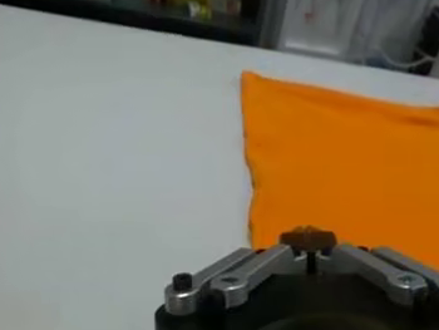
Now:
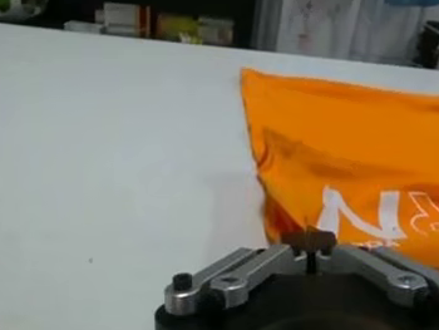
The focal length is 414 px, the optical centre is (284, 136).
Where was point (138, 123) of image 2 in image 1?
[151, 124]
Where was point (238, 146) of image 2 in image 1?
[234, 150]
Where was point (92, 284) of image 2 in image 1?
[115, 265]
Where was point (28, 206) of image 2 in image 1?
[64, 197]
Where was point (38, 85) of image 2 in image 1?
[65, 81]
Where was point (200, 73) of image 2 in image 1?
[205, 73]
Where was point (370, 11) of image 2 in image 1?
out of view
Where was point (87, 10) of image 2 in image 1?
out of view
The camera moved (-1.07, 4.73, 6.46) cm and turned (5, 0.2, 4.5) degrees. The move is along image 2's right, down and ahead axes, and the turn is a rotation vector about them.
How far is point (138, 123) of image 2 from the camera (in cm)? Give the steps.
In image 1: (151, 124)
Lens distortion: small
With the camera's turn undone = (151, 124) rotated by (-5, -0.2, -4.5) degrees = (150, 171)
Disparity in y = 171 - 123 = 48 px
Pixels from centre = 171 - 136 = 35 px
Depth = (focal length · move down - pixels from centre · move ahead) / disparity = (414 · 4.73 - 35 · 6.46) / 48 = (1958.22 - 226.1) / 48 = 1732.12 / 48 = 36.1 cm
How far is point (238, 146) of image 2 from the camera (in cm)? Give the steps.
In image 1: (234, 150)
Lens distortion: small
With the camera's turn undone = (234, 150) rotated by (-5, -0.2, -4.5) degrees = (235, 190)
Disparity in y = 190 - 146 = 44 px
Pixels from centre = 190 - 136 = 54 px
Depth = (focal length · move down - pixels from centre · move ahead) / disparity = (414 · 4.73 - 54 · 6.46) / 44 = (1958.22 - 348.84) / 44 = 1609.38 / 44 = 36.6 cm
